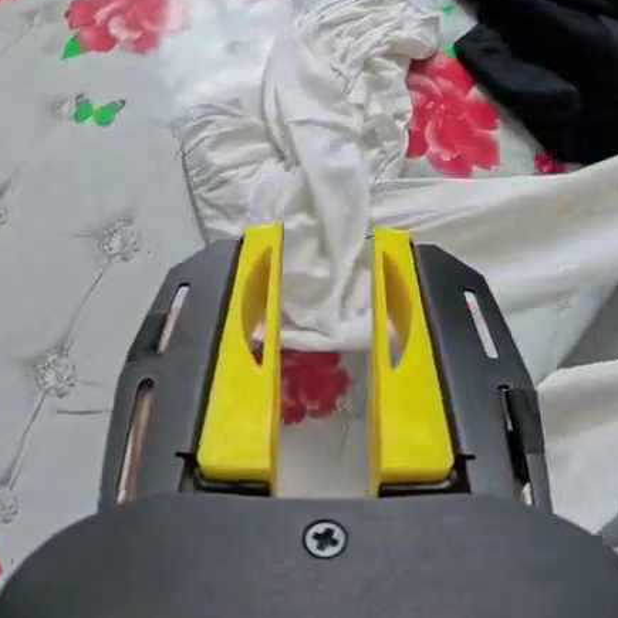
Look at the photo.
distance to the spot at pixel x=73, y=94 minus distance to the spot at pixel x=250, y=466 ... 8.3 in.
the spot at pixel x=50, y=475 camera distance ... 9.4 in.
the spot at pixel x=259, y=424 or the spot at pixel x=6, y=452 farther away ... The spot at pixel x=6, y=452.
point-to-point distance the spot at pixel x=250, y=466–the spot at pixel x=424, y=67 ... 18.5 in.
3D dist the spot at pixel x=6, y=452 to the spot at pixel x=73, y=94 ... 11.4 in.
the spot at pixel x=424, y=67 observed depth ... 15.6 in.
the spot at pixel x=31, y=3–the spot at pixel x=259, y=424 distance ... 18.5 in.
the spot at pixel x=31, y=3 z distance from camera ... 10.7 in.
